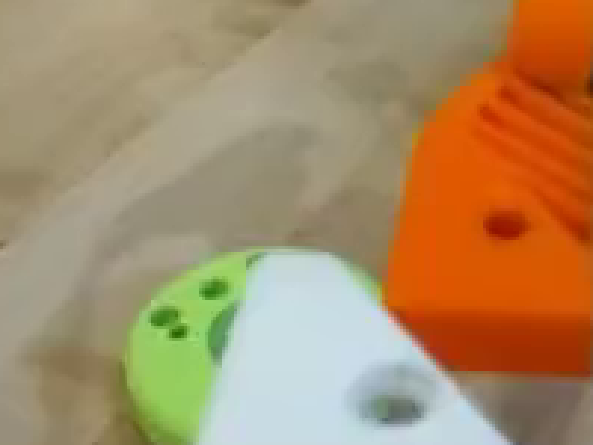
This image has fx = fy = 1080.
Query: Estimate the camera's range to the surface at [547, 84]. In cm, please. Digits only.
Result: 20.9
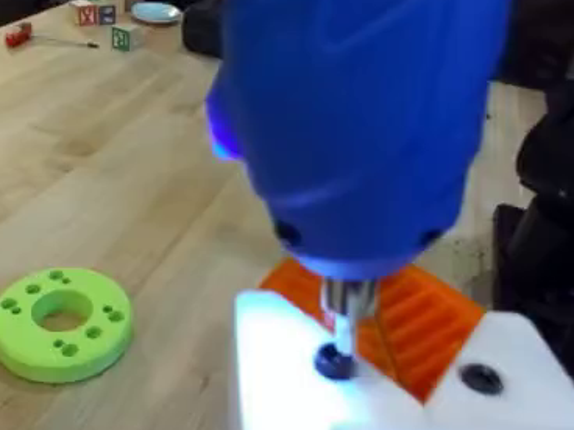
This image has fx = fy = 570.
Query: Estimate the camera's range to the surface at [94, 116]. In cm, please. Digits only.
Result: 61.7
